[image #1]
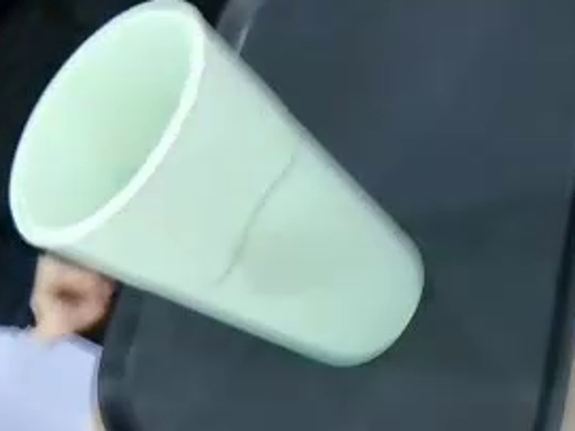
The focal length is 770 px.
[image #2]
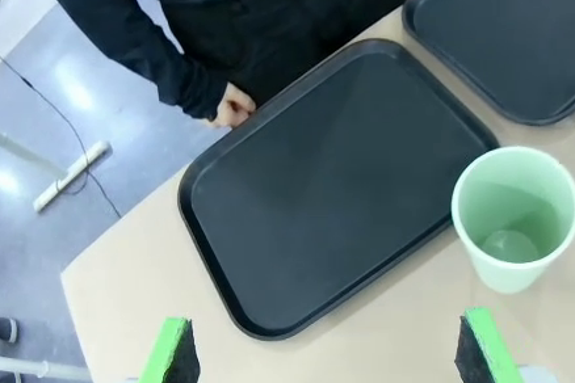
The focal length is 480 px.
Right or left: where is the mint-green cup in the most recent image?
right
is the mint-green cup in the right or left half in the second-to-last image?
left
